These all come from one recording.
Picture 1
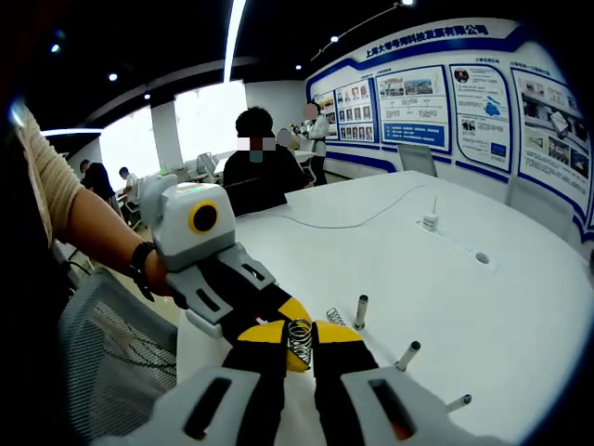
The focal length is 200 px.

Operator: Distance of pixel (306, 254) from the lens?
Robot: 0.4 m
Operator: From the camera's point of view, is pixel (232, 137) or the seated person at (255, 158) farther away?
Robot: Pixel (232, 137)
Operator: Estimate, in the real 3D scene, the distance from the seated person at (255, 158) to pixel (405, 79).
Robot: 2.3 m
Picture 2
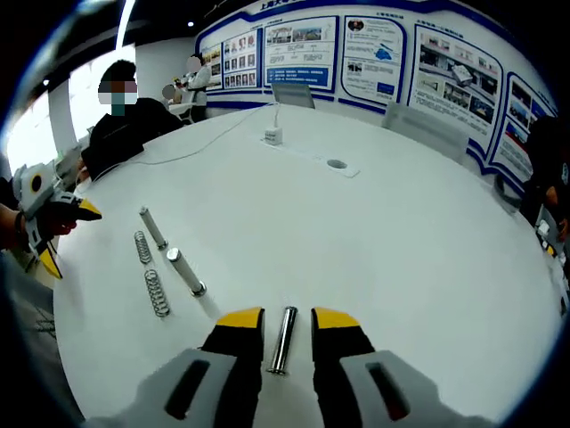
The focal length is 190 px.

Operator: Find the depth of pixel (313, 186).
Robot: 0.3 m
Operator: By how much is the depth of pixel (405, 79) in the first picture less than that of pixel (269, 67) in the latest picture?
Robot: 0.4 m
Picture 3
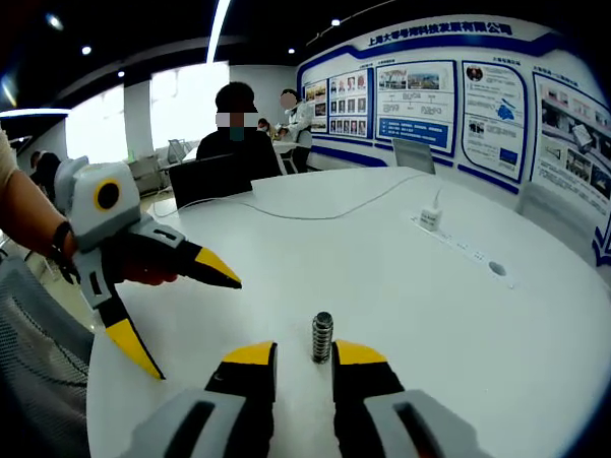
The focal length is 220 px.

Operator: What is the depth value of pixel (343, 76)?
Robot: 2.7 m
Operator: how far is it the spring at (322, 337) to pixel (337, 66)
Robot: 3.9 m
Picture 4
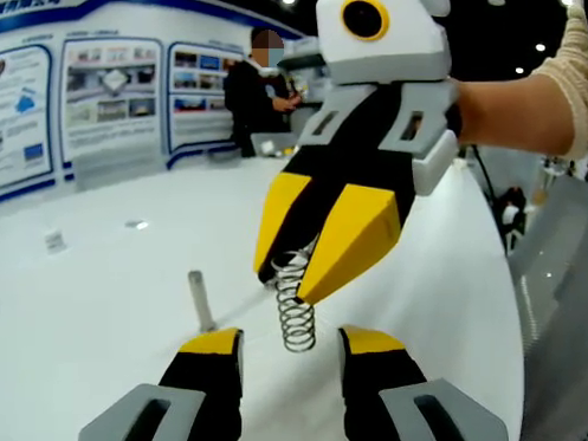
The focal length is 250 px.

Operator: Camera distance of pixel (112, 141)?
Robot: 1.6 m
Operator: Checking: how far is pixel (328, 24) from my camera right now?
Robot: 0.1 m
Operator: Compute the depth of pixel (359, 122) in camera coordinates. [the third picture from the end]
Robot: 0.7 m
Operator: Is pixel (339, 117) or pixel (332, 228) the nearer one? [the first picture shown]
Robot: Pixel (332, 228)
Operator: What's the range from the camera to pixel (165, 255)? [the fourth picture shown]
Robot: 0.3 m
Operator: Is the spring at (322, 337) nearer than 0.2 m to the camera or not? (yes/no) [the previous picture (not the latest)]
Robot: Yes
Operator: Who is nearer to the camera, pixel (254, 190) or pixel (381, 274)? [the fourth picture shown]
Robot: Pixel (381, 274)
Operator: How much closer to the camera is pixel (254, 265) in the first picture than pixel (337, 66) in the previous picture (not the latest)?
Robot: 2.6 m
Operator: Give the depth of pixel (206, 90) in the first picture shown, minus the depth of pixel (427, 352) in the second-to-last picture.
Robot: 3.2 m
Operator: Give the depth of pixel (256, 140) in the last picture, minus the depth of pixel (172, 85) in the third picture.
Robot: -1.6 m
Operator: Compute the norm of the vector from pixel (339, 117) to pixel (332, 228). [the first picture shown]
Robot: 3.6 m
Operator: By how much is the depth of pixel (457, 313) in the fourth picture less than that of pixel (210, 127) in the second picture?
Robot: 0.4 m
